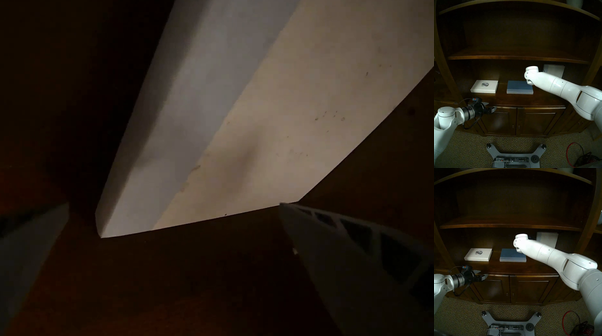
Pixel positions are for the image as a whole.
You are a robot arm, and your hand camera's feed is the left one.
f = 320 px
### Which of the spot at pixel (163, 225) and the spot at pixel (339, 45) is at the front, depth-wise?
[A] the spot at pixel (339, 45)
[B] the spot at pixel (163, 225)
A

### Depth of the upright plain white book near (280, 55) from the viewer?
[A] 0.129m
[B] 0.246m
A

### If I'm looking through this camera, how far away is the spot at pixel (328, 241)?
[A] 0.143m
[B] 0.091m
B

